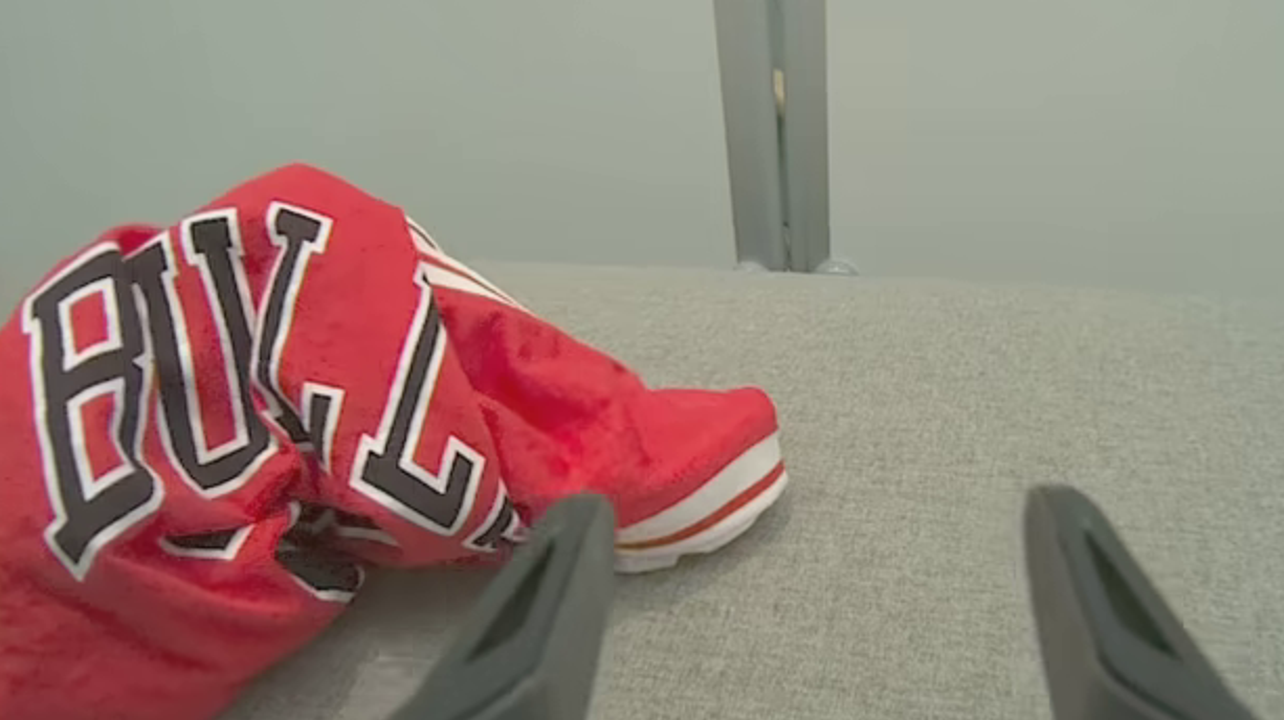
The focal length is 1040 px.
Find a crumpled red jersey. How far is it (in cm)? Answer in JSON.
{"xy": [72, 656], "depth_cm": 20.8}
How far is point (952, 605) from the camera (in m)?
0.265
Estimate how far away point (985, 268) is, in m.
0.773
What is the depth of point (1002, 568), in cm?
27.5
